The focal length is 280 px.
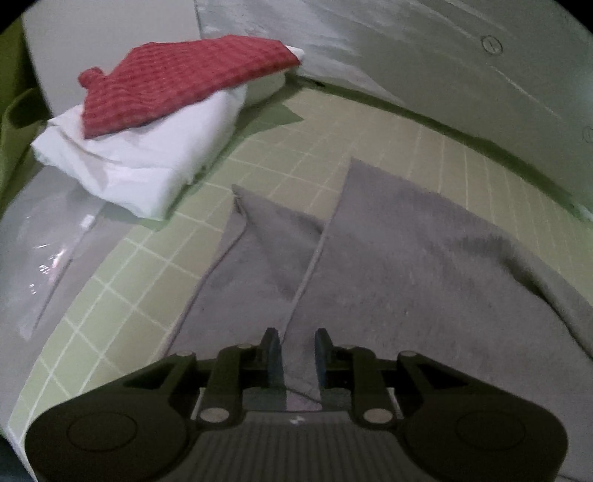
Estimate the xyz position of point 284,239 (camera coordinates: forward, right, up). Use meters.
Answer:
(0.223, -0.011, 0.023)

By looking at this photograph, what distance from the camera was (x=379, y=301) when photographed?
0.644ft

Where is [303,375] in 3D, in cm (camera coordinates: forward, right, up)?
(16.5, 0.3, -6.7)

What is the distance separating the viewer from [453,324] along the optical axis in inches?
7.35

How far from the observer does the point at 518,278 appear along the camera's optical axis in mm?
213

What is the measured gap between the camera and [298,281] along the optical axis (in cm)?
20.3

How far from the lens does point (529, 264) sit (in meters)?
0.223

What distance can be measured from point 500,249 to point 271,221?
234mm

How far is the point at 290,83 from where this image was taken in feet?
1.407

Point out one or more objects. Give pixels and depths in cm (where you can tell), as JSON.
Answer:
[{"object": "green checked bed sheet", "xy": [148, 289], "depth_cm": 19.2}, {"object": "folded red checked cloth", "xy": [178, 77], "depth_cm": 26.0}, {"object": "grey fleece garment", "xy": [407, 267], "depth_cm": 21.4}, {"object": "clear plastic bag", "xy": [40, 252]}, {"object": "folded white cloth", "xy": [148, 156], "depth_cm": 22.7}]

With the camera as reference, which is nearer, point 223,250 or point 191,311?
point 191,311

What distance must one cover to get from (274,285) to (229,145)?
197 mm

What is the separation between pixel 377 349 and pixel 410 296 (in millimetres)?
52

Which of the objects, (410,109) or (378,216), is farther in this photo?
(410,109)

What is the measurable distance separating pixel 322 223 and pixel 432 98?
29.6cm

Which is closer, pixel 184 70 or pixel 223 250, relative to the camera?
pixel 223 250

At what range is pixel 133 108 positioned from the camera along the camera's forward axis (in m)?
0.221

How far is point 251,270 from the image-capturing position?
8.12 inches
